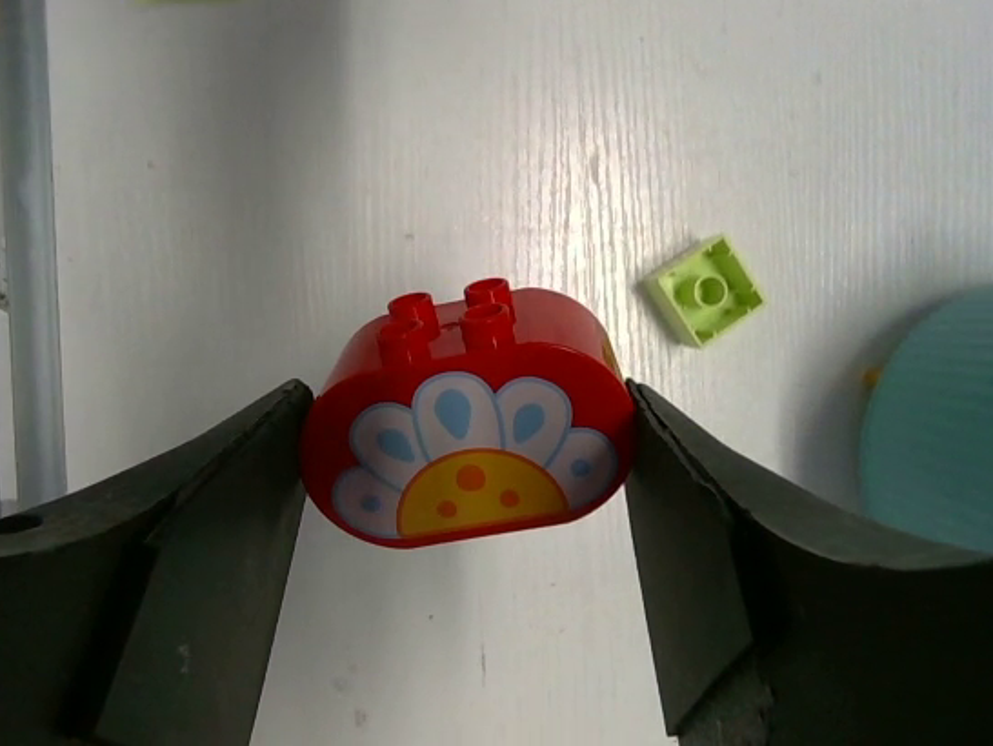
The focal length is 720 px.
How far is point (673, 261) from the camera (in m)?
0.276
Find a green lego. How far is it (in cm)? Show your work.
Location: (702, 292)
Edge pixels: (664, 318), (742, 266)
Size in the image = sqrt((742 - 664)^2 + (318 - 266)^2) = 94 px
Physical size ≈ 3.5 cm
Depth = focal length * physical size / size in the image = 720 * 3.5 / 94 = 26.8 cm
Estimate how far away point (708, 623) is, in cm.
8.9
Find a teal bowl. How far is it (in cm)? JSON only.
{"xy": [957, 390], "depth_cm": 22.5}
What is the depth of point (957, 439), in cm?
21.7
